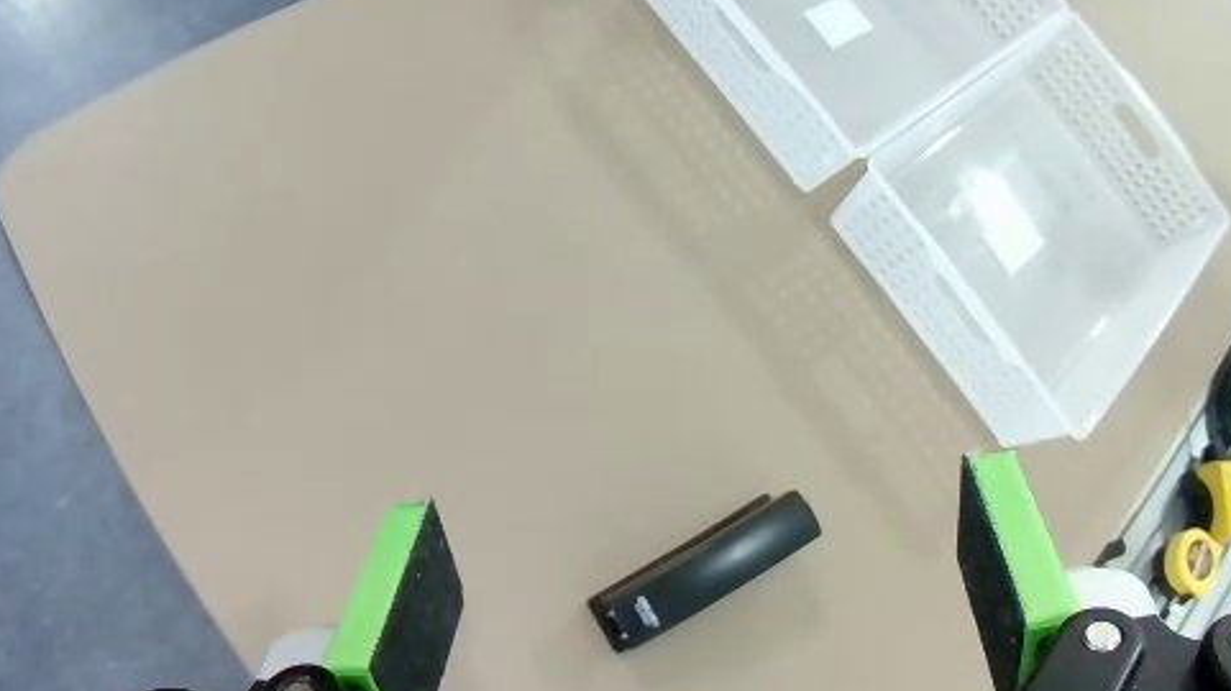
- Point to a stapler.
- (705, 571)
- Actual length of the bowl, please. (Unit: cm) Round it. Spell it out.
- Can't see any bowl
